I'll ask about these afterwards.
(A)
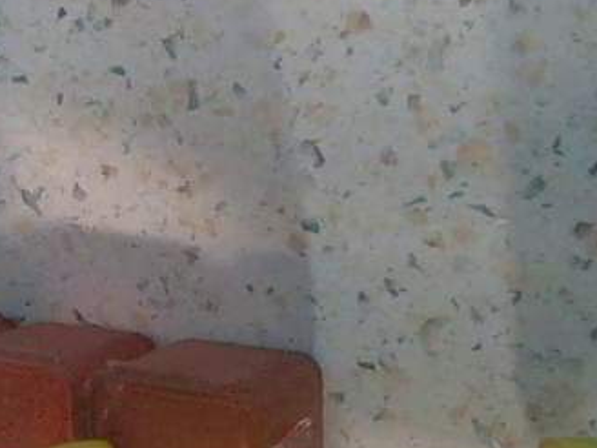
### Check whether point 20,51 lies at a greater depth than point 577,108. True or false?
true

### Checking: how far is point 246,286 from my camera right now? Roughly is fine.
The range from the camera to point 246,286 is 11 centimeters.

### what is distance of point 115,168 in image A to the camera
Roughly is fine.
The depth of point 115,168 in image A is 12 centimeters.

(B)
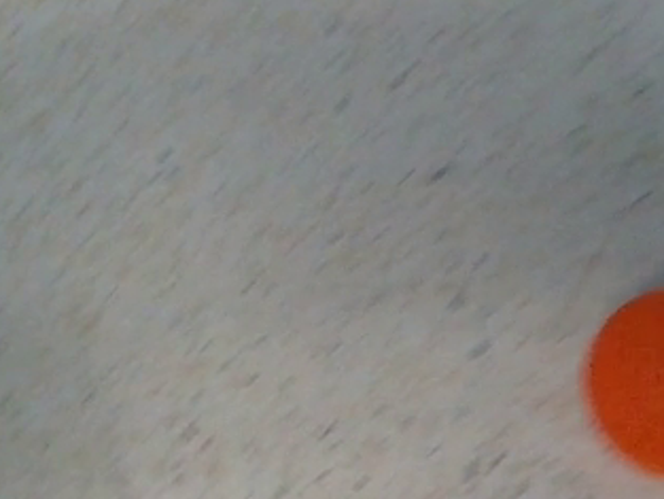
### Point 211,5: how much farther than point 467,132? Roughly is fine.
Measured from the camera, point 211,5 sits behind point 467,132 by 6 centimeters.

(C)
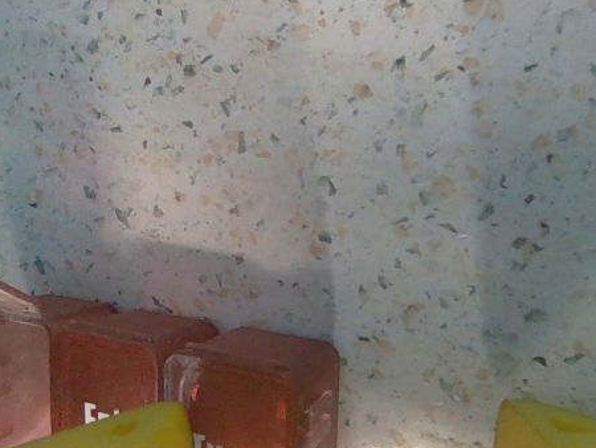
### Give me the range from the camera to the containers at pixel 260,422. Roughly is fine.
The z-distance from the camera to the containers at pixel 260,422 is 9 centimeters.

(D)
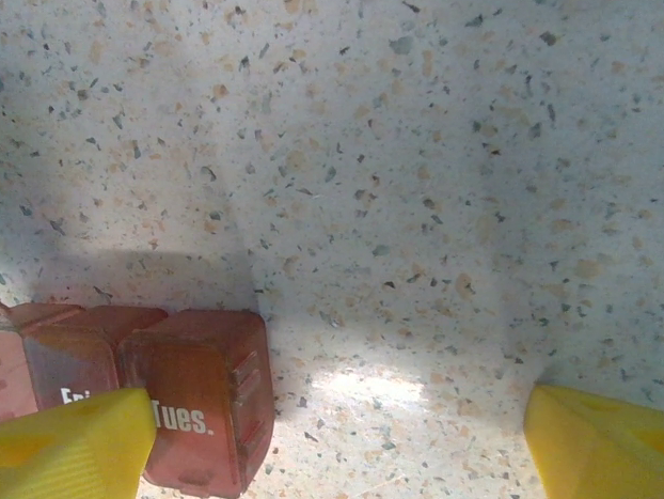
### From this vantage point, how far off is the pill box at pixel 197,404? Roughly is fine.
The image puts the pill box at pixel 197,404 at a depth of 9 centimeters.

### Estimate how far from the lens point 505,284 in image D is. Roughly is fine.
The camera is separated from point 505,284 in image D by 9 centimeters.

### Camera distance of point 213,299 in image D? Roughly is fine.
Measured from the camera, point 213,299 in image D is 11 centimeters away.

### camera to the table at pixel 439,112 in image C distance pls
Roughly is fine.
The table at pixel 439,112 in image C lies at roughly 9 centimeters from the camera.

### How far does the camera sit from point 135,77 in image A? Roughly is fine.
From where the picture was taken, point 135,77 in image A is about 11 centimeters away.

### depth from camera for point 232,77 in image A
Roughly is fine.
Point 232,77 in image A lies at roughly 11 centimeters from the camera.

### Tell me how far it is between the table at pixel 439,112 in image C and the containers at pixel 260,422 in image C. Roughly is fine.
The distance separating the table at pixel 439,112 in image C and the containers at pixel 260,422 in image C is roughly 6 centimeters.

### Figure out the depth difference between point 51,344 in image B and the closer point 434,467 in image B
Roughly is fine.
Point 51,344 in image B is more remote from the camera than point 434,467 in image B by 7 centimeters.

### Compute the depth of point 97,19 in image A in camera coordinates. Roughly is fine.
The z-distance from the camera to point 97,19 in image A is 12 centimeters.

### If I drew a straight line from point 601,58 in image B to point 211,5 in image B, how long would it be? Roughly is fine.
Measured in 3D, the distance from point 601,58 in image B to point 211,5 in image B is 15 centimeters.

